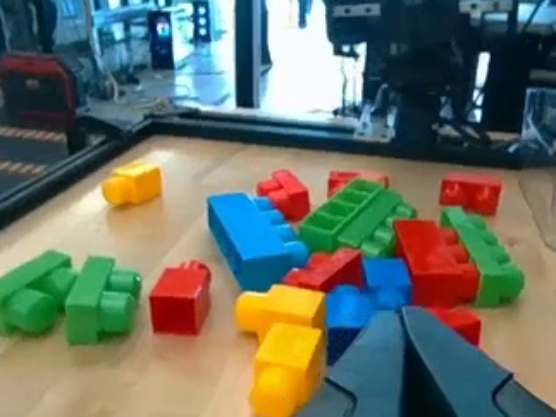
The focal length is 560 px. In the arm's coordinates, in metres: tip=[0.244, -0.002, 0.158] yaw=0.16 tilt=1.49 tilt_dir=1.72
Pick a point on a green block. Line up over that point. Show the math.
Green block: at (100, 307)
Spot straight below the gripper: below the picture
Offset right in the picture ≈ -0.161 m
Offset up in the picture ≈ 0.225 m
Picture right, in the arm's axes = (cos(yaw), sin(yaw)) = (cos(0.16), sin(0.16)) = (0.987, 0.159)
Picture up, in the arm's axes = (-sin(yaw), cos(yaw)) = (-0.159, 0.987)
Move = offset right × picture right + offset up × picture up = -0.161 × (0.987, 0.159) + 0.225 × (-0.159, 0.987) = (-0.195, 0.196) m
Target = tip + move = (0.244, -0.002) + (-0.195, 0.196) = (0.049, 0.194) m
Distance to move = √((-0.195)² + 0.196²) = 0.276 m
Lined up to begin with (within 0.02 m)? 0.276 ≥ 0.02, so no
